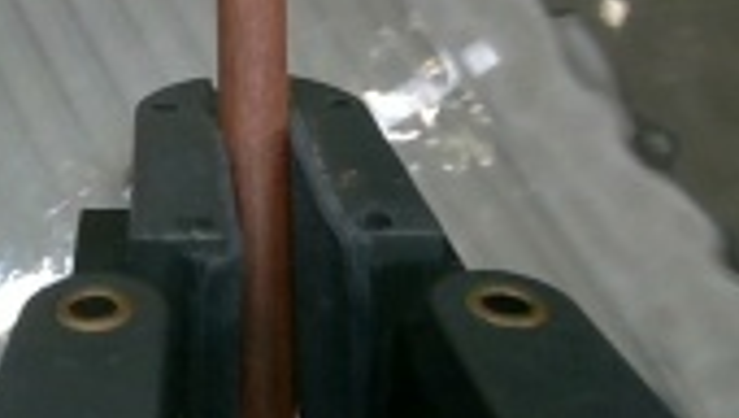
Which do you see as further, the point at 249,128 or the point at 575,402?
the point at 249,128

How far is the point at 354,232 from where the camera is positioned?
0.259ft

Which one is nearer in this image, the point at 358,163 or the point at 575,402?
the point at 575,402

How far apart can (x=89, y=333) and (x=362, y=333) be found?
2.3 cm

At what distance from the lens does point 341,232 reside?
8.0 cm

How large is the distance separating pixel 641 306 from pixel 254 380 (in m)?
0.133

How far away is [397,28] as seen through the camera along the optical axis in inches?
8.37

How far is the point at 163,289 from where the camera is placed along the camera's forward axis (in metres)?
0.078

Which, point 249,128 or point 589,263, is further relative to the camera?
point 589,263

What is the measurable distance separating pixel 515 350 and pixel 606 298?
0.464 ft

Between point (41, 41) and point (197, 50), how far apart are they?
0.033 meters

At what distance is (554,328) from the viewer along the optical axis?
7.3cm

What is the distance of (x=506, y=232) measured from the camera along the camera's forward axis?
0.204 metres

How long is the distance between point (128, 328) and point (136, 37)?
0.450 ft

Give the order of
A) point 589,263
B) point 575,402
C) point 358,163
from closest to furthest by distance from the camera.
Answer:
point 575,402, point 358,163, point 589,263

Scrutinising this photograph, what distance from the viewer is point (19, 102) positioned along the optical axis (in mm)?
181

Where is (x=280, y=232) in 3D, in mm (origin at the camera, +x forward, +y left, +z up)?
(94, 9, -2)

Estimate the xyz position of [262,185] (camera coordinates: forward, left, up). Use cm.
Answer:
(9.4, 1.1, 0.2)

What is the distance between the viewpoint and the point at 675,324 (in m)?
0.210

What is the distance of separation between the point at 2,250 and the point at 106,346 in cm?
11.6

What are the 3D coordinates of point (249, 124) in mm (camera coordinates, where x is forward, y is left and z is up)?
(95, 12, 9)

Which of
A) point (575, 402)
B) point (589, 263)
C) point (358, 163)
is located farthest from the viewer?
point (589, 263)

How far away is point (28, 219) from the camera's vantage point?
174 millimetres
